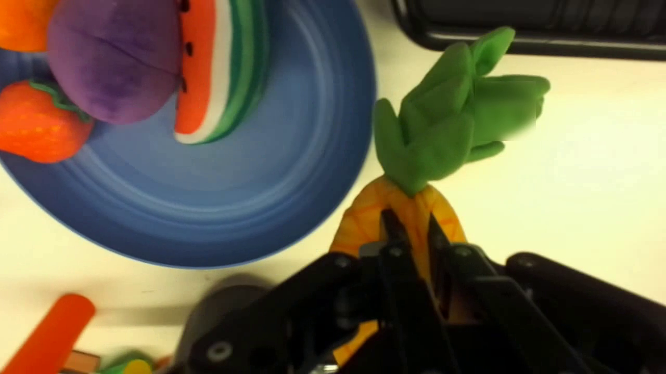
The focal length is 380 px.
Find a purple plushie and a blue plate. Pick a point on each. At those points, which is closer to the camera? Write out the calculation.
Purple plushie: pixel (114, 55), depth ≈ 19.5 cm
Blue plate: pixel (197, 206), depth ≈ 31.0 cm
Compare the depths: 19.5 < 31.0
Closer to the camera: purple plushie
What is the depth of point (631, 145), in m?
0.312
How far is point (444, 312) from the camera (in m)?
0.128
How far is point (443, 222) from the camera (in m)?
0.156
